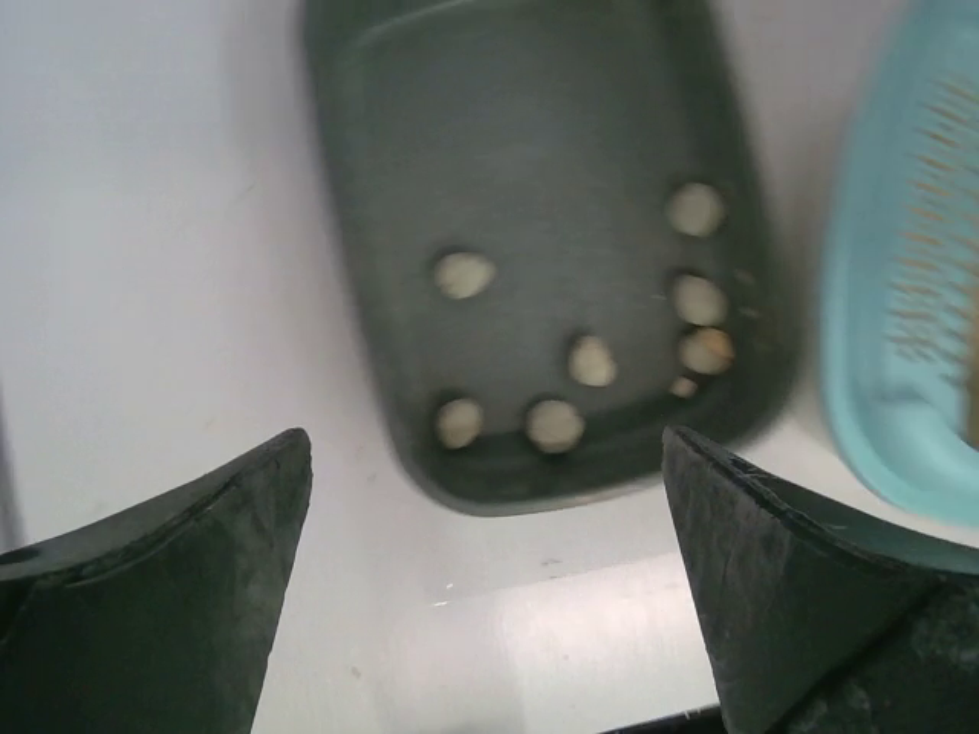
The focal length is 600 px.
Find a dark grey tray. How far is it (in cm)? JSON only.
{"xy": [525, 133], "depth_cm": 41.0}
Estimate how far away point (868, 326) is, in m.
0.323
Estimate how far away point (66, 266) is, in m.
0.388
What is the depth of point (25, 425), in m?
0.384
